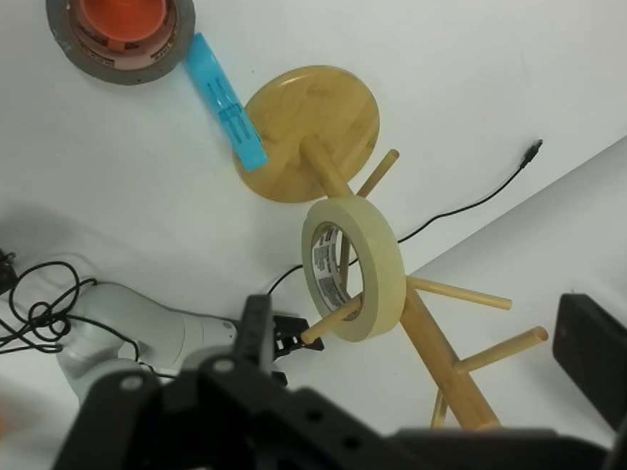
is the camera less than 60 centimeters away from the wooden rack near (436, 353)
(Y/N)

Y

Find the distance between the spot at pixel (573, 173) and the camera. (Unit: cm)

~80.5 centimeters

Range to the spot at pixel (459, 136)? (Unit: cm)

~65.5 centimeters

Estimate depth: the spot at pixel (473, 207). (Unit: cm)

~76.0 centimeters

